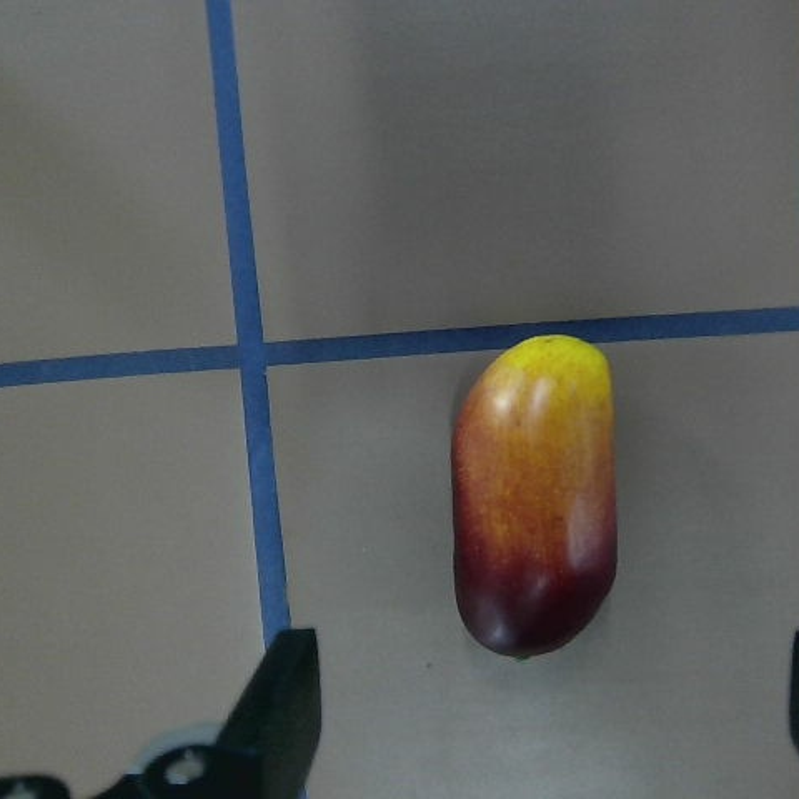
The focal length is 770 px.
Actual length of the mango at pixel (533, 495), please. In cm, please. approx. 11 centimeters
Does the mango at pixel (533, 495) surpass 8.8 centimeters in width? no
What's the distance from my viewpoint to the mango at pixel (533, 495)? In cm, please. approx. 26 centimeters
